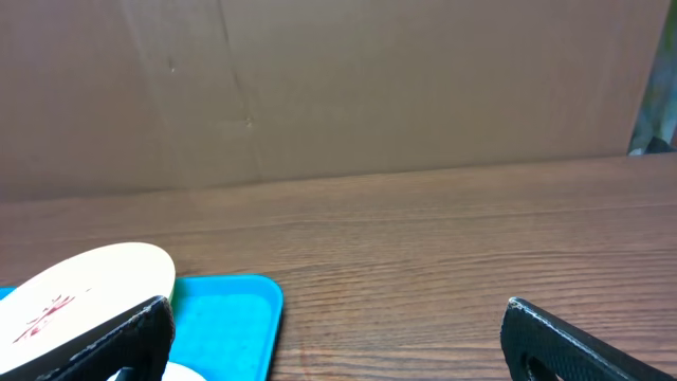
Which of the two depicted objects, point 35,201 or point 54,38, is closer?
point 54,38

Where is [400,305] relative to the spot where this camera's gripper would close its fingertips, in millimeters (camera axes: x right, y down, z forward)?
(64, 80, 243)

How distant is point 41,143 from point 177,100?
293 millimetres

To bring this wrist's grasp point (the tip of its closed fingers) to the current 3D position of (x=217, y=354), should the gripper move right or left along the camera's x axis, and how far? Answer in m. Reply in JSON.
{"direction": "left", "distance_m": 0.105}

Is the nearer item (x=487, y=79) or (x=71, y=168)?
(x=487, y=79)

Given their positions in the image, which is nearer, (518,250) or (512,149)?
(518,250)

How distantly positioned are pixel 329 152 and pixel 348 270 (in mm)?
270

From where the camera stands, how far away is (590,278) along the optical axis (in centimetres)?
34.1

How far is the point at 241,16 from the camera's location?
1.685 ft

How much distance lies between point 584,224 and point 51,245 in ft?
2.475

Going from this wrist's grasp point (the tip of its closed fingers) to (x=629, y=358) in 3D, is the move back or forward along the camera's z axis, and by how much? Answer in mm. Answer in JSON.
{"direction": "back", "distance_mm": 33}

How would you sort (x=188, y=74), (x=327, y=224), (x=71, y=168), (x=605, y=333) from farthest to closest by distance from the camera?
(x=71, y=168) → (x=188, y=74) → (x=327, y=224) → (x=605, y=333)

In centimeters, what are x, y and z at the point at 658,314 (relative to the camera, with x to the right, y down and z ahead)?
(28.0, 10.9, 29.5)

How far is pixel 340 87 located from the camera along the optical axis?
0.556m

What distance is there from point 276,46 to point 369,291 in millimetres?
393

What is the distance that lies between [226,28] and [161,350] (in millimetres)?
535

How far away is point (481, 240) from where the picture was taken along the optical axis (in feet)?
1.363

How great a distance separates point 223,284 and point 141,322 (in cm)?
31.6

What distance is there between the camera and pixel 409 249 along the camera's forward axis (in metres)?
0.418

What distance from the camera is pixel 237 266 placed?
425 mm

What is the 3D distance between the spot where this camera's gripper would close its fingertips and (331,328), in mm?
247

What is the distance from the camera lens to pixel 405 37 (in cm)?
51.6

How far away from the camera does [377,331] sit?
312 mm

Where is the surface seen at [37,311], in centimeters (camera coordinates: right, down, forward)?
(-31.4, 12.9, 35.8)

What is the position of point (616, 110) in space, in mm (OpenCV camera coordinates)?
(454, -127, 549)

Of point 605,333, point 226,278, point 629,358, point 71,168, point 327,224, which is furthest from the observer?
point 71,168

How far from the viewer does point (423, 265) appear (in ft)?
1.276
